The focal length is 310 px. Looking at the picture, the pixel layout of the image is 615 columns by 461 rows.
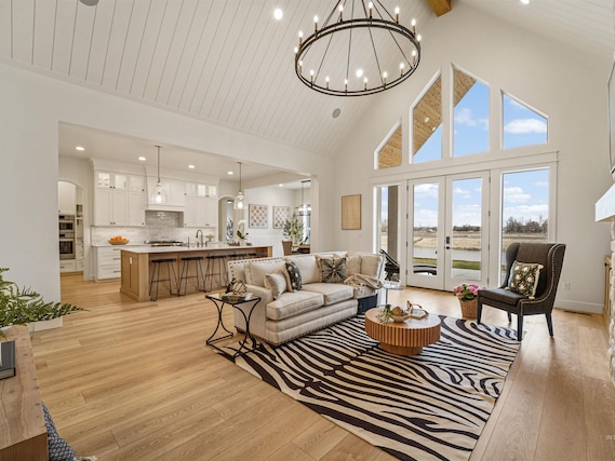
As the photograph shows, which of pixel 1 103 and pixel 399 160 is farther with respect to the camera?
pixel 399 160

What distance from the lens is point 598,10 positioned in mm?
3394

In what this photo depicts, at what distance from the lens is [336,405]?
2.23 metres

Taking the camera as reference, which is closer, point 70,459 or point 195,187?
point 70,459

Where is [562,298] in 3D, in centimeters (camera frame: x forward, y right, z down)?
(481, 408, 109)

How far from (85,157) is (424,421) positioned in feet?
29.0

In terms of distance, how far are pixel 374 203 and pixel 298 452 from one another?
6003 millimetres

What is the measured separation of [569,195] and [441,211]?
199 cm

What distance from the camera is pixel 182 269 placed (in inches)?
234

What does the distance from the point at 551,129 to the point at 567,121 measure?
21 centimetres

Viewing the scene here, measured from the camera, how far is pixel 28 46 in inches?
141

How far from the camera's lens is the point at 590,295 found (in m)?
4.59

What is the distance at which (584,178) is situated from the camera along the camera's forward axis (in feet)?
15.1

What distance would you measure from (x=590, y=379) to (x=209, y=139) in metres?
5.85

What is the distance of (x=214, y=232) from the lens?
9918 millimetres

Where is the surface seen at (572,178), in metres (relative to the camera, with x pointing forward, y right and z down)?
(4.71, 4.15, -0.81)

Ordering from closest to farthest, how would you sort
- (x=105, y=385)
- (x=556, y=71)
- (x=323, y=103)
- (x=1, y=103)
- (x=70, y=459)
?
(x=70, y=459) → (x=105, y=385) → (x=1, y=103) → (x=556, y=71) → (x=323, y=103)

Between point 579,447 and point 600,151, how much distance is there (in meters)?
4.56

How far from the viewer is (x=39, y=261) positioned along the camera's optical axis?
3864mm

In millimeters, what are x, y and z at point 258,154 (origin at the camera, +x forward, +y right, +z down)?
(6310, -1000, -1560)

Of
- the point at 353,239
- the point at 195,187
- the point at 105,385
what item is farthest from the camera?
the point at 195,187

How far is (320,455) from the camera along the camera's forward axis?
69.7 inches
